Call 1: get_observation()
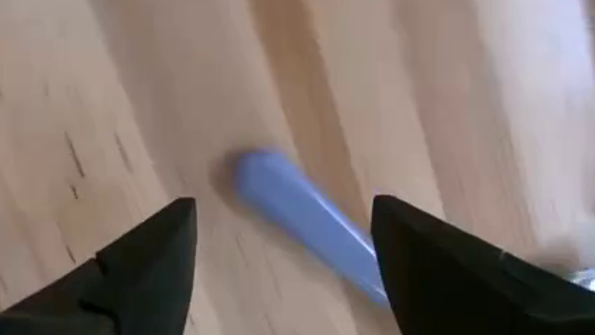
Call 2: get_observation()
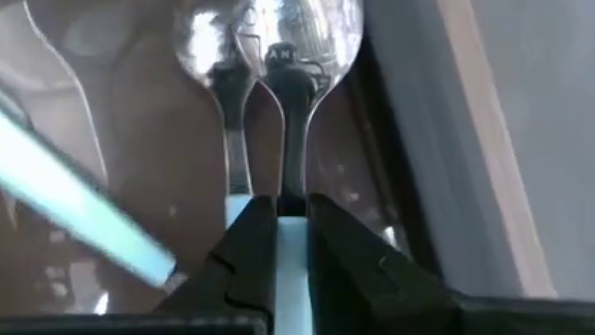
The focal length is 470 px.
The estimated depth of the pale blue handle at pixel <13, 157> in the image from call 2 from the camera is 4 in.
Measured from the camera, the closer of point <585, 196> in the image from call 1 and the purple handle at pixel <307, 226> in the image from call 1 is the purple handle at pixel <307, 226> in the image from call 1.
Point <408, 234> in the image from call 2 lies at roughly 6 in from the camera.
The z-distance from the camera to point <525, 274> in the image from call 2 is 7 in.
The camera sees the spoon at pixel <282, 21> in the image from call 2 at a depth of 4 in.
